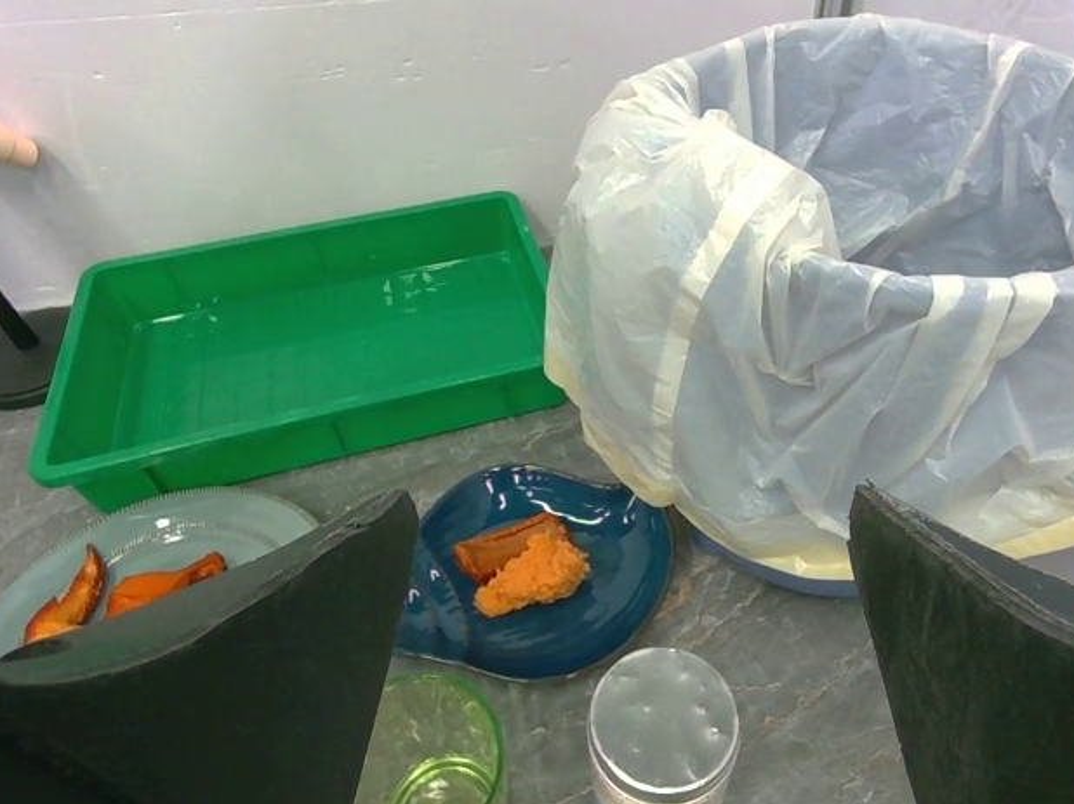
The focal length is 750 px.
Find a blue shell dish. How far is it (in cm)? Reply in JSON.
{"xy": [560, 638], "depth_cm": 45.2}
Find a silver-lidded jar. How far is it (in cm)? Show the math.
Location: (662, 711)
Edge pixels: (588, 740), (737, 740)
Size in the image = 737 - 588 = 149 px
True size: about 5.6 cm
Distance = focal length * true size / size in the image = 750 * 5.6 / 149 = 28.2 cm
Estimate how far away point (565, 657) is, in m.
0.436
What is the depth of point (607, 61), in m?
0.644
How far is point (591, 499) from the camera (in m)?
0.508
